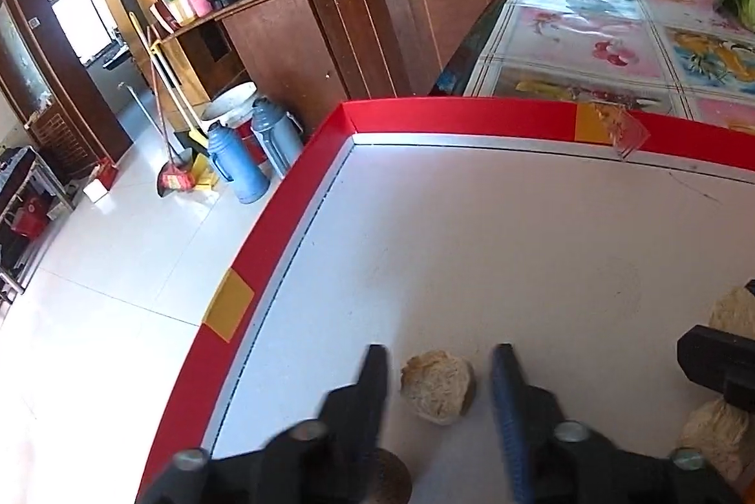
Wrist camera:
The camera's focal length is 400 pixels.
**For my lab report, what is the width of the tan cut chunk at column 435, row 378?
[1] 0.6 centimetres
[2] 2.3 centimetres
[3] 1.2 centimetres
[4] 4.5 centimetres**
2

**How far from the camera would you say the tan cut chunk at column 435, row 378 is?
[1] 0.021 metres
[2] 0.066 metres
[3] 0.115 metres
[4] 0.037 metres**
3

